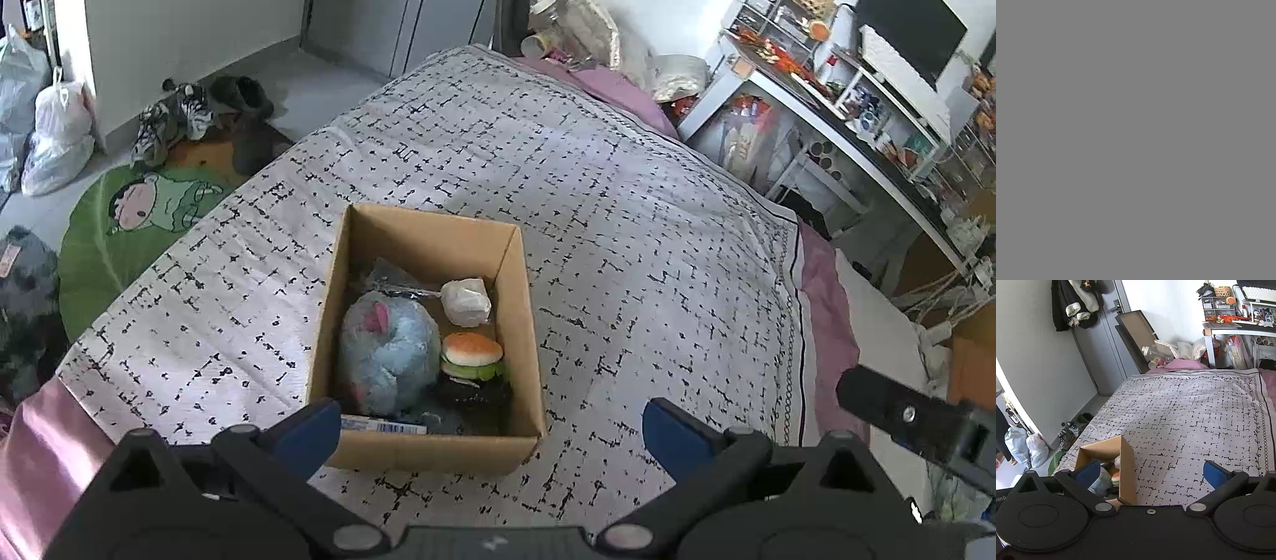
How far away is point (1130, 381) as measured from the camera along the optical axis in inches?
35.76

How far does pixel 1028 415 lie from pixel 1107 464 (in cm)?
118.3

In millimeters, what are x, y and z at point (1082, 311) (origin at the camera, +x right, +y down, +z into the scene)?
(-480, -925, 1104)

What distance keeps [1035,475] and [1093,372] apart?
1890 millimetres

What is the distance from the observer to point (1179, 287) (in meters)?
0.84

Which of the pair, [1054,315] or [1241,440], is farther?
[1054,315]

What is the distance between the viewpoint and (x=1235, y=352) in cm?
86.3

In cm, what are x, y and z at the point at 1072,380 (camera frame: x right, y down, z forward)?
(-69.8, -43.6, 163.4)

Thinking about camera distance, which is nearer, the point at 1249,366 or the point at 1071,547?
the point at 1071,547

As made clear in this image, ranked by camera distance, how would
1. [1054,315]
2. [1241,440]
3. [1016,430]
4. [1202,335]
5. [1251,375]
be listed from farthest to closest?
[1016,430]
[1054,315]
[1202,335]
[1251,375]
[1241,440]

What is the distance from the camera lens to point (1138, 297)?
1030 mm

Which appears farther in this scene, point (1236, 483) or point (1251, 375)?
point (1251, 375)

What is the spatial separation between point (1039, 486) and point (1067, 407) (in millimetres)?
1688

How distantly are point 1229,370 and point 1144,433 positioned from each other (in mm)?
538

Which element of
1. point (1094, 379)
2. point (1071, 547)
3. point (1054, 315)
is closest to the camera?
point (1071, 547)

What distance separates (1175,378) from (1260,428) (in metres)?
0.50

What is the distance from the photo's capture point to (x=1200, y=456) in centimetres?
40.1

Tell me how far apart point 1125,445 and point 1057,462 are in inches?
44.62

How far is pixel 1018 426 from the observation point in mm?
1337

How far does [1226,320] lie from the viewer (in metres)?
0.73

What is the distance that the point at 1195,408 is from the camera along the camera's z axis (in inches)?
21.66

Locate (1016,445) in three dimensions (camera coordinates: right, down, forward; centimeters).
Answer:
(-119.7, 24.2, 125.6)

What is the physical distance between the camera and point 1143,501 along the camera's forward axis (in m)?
0.36
